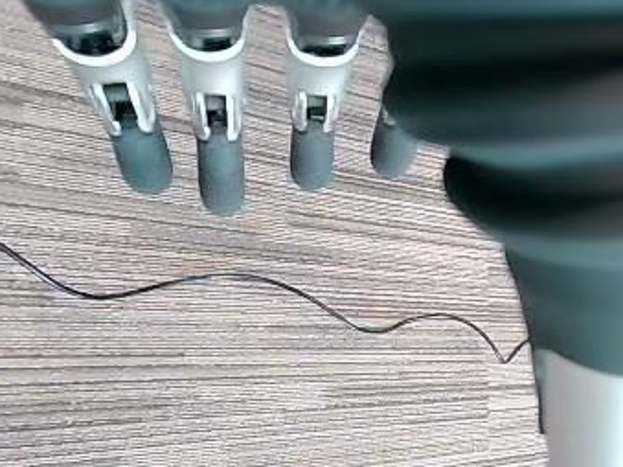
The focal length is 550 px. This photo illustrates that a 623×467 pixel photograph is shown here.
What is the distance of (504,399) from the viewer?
0.850 m

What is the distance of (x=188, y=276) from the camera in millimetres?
643

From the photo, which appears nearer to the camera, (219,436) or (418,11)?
(418,11)

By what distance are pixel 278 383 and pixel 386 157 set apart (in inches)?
21.57

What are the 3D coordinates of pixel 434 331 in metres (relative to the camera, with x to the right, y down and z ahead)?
(0.179, 0.144, 0.799)

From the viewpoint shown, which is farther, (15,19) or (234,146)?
(15,19)

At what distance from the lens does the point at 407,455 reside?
29.57 inches

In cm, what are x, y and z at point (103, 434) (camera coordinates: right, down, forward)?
(-22.5, 21.7, 57.5)

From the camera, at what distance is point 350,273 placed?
0.744 m

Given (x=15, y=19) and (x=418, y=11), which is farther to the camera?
(x=15, y=19)

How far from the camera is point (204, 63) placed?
0.154 metres

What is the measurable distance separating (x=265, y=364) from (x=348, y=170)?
0.283 meters

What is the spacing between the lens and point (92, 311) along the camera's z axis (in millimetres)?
590

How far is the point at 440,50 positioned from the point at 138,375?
0.601 m

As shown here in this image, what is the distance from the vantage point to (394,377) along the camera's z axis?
75.6 cm

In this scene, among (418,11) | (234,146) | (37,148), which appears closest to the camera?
(418,11)

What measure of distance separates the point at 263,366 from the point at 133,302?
0.572 feet

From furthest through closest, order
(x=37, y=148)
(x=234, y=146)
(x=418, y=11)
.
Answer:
(x=37, y=148) > (x=234, y=146) > (x=418, y=11)

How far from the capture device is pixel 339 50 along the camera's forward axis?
143mm

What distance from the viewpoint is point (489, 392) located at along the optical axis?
0.839m

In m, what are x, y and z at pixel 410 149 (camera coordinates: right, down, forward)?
(0.030, -0.025, 0.173)

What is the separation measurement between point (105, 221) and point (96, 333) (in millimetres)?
122

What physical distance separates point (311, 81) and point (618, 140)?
111 millimetres
